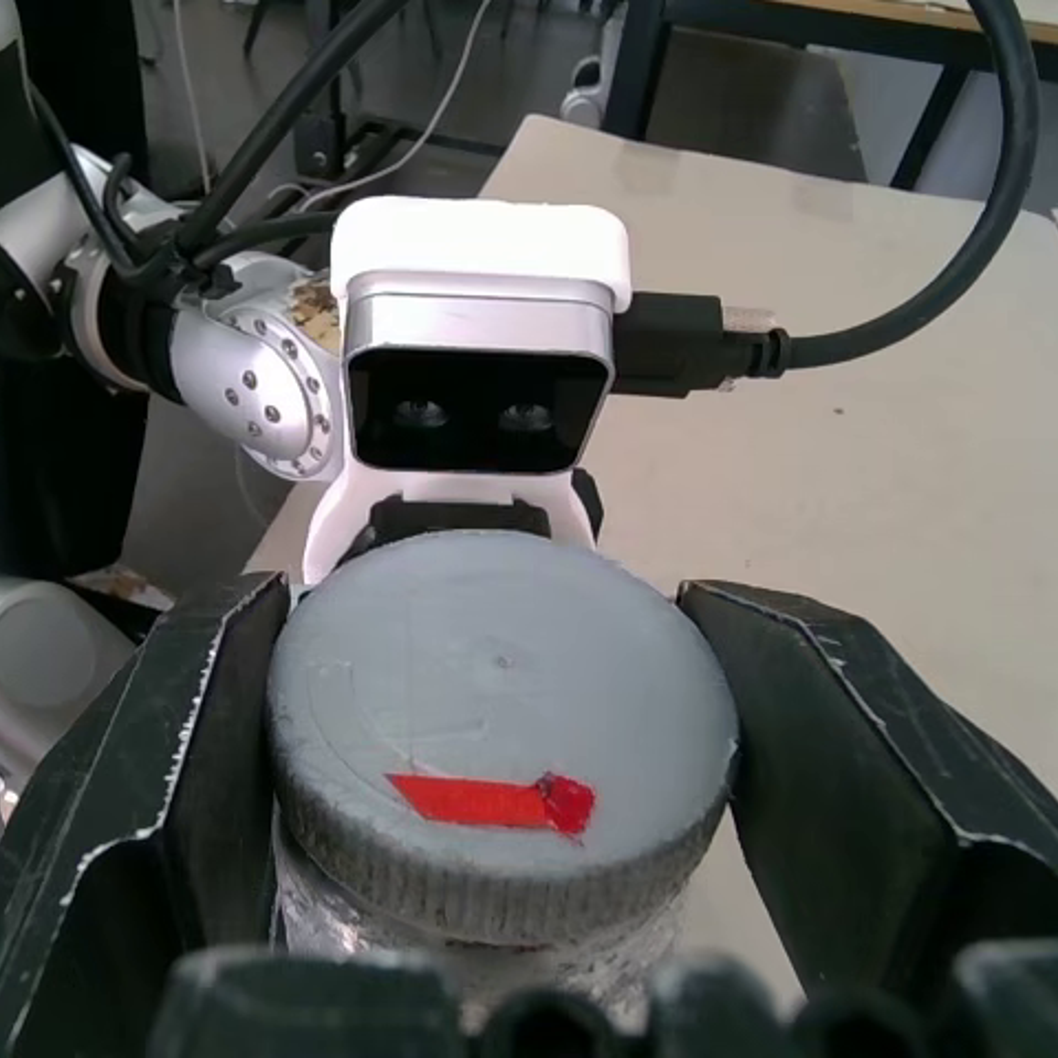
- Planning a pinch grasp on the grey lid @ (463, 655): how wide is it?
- 4.3 cm
